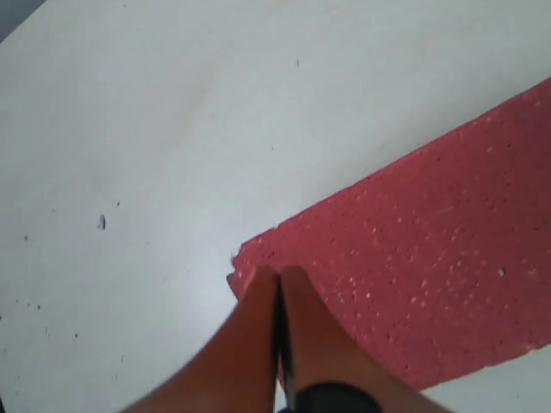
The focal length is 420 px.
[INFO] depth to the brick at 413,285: 9.2 in.
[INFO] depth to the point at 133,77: 17.3 in.
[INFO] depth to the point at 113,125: 17.7 in.
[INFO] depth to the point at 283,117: 14.8 in.
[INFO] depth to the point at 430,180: 9.1 in.
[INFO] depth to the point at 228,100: 15.7 in.
